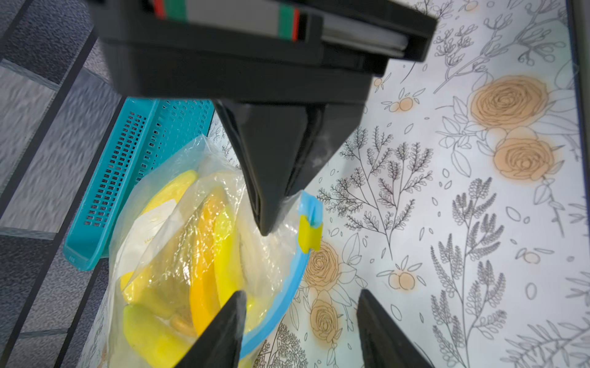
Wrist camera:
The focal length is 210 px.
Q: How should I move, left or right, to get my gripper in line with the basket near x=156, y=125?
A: Left
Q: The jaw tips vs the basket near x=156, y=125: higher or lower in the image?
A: Lower
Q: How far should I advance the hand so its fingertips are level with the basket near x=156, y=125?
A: Around 26 cm
